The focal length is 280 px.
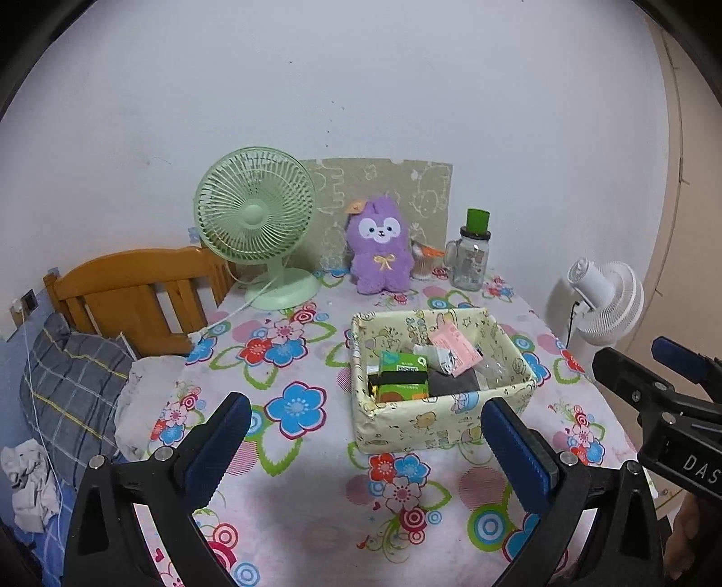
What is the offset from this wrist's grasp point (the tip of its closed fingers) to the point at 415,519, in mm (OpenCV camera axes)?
(54, 175, 95)

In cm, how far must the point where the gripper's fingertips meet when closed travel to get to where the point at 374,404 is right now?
11.7

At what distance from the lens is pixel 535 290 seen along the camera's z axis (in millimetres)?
806

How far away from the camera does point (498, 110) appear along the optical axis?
503 mm

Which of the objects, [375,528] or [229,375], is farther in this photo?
[229,375]

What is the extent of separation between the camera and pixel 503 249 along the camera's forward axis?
721mm

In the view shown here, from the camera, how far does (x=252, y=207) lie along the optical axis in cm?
39.4

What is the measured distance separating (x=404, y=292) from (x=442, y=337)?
0.906ft

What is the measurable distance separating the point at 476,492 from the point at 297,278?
0.56 meters

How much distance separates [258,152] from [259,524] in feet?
1.65

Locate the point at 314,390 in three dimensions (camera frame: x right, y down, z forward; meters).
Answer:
(-0.070, 0.106, 0.380)

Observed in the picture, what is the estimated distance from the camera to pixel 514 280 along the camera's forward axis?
779mm

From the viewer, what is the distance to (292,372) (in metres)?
0.41

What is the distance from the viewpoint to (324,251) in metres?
0.69

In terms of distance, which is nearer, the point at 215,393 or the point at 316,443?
the point at 316,443

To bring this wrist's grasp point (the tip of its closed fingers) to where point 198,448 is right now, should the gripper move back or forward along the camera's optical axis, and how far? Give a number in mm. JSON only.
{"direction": "back", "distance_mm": 62}

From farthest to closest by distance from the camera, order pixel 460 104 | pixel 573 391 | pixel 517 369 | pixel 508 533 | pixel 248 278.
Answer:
pixel 248 278, pixel 460 104, pixel 573 391, pixel 517 369, pixel 508 533

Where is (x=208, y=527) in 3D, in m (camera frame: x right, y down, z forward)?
(-0.167, 0.228, 0.196)

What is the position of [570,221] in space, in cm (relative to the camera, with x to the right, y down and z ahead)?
(66.6, -30.2, 67.7)

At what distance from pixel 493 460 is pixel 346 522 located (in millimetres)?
185

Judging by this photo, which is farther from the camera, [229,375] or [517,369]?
[229,375]

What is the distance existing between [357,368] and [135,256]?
0.76m

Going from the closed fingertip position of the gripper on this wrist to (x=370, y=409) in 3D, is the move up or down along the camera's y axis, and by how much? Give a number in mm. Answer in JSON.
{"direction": "down", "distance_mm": 48}

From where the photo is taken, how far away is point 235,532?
0.20m

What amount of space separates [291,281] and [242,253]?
0.17 meters

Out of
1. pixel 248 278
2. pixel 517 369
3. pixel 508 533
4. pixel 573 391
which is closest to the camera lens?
pixel 508 533

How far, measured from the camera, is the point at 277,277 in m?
0.57
